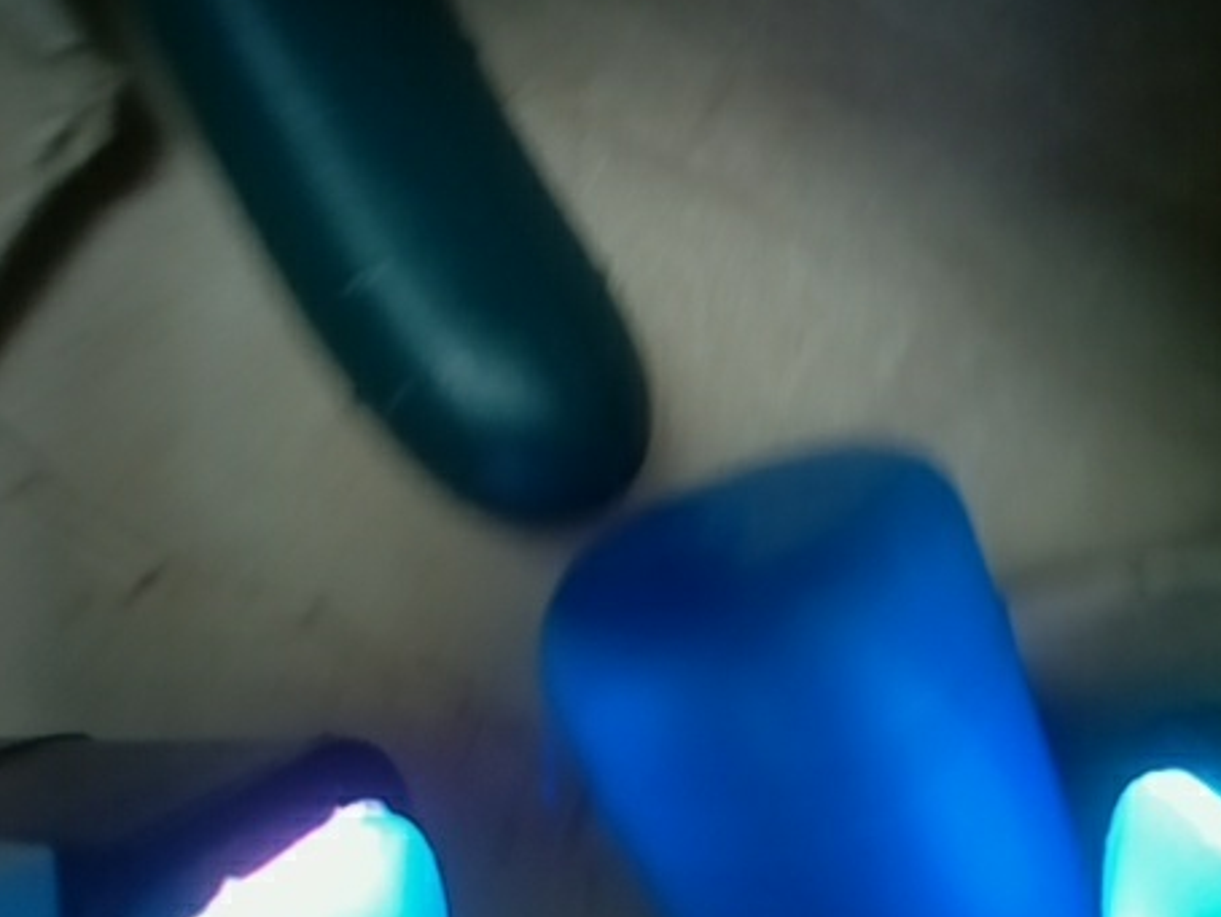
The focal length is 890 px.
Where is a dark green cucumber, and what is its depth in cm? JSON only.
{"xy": [380, 205], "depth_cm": 7.2}
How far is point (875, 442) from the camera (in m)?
0.09
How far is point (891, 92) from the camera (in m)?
0.09
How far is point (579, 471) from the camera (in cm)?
7.8
